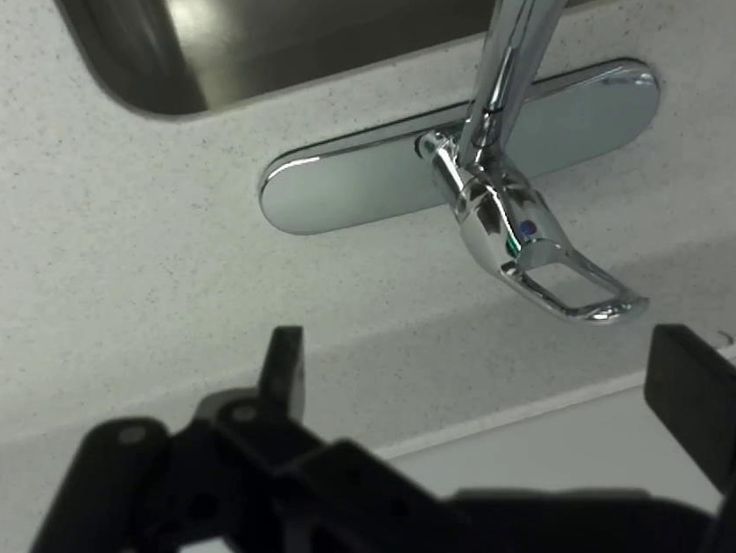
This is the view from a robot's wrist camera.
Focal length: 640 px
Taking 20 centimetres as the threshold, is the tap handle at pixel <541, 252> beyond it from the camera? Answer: yes
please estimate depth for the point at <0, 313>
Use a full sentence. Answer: Along the camera's viewing axis, the point at <0, 313> is 40.6 centimetres out.
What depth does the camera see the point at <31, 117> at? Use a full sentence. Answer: From the viewpoint of this photo, the point at <31, 117> is 33.3 centimetres away.
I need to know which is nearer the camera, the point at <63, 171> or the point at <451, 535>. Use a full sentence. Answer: Of the point at <63, 171> and the point at <451, 535>, nearest the camera position is the point at <451, 535>.
